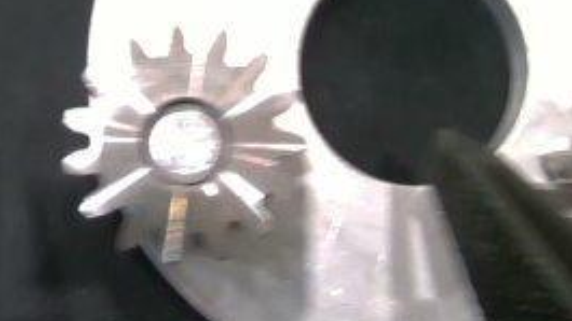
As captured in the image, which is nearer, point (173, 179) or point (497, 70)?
point (173, 179)

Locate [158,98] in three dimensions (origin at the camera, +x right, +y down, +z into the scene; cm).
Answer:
(-2.1, -1.0, 11.4)

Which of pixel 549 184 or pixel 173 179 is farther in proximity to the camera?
pixel 549 184

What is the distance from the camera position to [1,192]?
0.147 m

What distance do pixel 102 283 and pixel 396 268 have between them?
0.064 metres

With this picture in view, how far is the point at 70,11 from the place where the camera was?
152mm

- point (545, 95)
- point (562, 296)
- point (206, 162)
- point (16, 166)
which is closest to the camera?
point (562, 296)

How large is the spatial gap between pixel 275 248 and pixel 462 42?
6.5 centimetres

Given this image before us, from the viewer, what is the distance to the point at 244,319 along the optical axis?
152mm

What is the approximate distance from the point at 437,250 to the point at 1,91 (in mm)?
101

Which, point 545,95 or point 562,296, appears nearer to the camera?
point 562,296

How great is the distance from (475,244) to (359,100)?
0.055 metres

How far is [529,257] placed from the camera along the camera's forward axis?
0.340ft

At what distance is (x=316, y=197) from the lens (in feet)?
0.508

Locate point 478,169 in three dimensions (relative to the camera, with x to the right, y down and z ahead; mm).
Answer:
(30, 1, 123)

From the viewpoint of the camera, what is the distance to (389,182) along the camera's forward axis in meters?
0.166

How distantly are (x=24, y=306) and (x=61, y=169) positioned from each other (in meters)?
0.032

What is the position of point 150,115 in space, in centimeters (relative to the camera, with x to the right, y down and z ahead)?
(-2.2, -0.7, 11.4)

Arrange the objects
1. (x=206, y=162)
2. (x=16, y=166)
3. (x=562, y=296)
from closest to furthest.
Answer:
1. (x=562, y=296)
2. (x=206, y=162)
3. (x=16, y=166)

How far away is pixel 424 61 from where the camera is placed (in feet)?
0.557

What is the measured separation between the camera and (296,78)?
15.6cm

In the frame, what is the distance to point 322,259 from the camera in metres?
0.155
